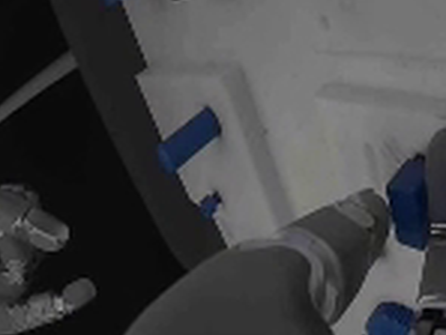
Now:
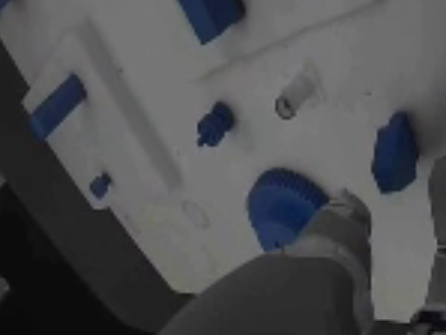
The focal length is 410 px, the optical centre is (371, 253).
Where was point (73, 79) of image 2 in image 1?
[208, 113]
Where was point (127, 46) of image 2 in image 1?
[282, 121]
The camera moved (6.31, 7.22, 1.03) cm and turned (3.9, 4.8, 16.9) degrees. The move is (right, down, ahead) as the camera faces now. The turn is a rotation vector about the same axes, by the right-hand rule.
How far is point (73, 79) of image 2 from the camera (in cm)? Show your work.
In image 1: (208, 113)
Lens distortion: too large to triangulate
Estimated depth ≈ 21.2 cm
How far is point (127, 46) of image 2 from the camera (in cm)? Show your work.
In image 1: (282, 121)
Lens distortion: too large to triangulate
Estimated depth ≈ 20.0 cm
